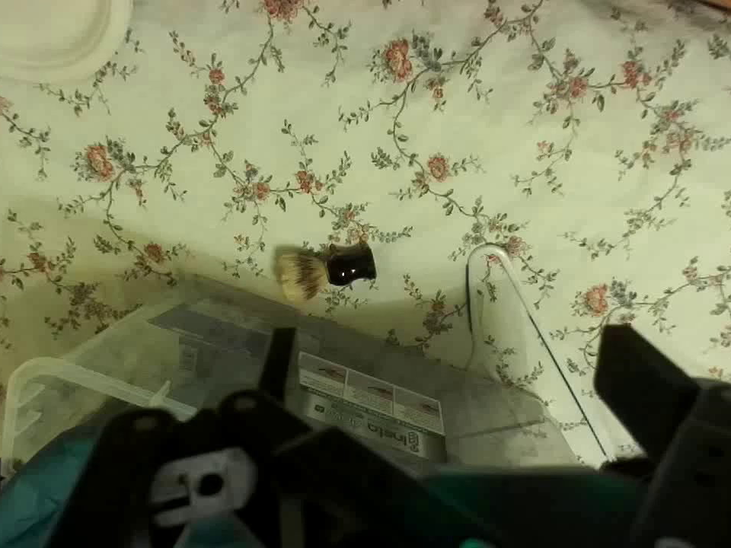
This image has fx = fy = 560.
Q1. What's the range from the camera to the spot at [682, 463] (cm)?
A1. 9.1 centimeters, roughly.

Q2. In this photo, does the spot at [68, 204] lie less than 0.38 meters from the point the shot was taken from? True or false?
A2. False

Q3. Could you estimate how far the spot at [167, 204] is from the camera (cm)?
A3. Approximately 60.5 centimeters.

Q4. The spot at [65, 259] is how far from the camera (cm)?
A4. Roughly 63.1 centimeters.

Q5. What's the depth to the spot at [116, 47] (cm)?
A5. I'd say 53.2 centimeters.

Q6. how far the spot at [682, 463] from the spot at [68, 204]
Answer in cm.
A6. Around 65.0 centimeters.

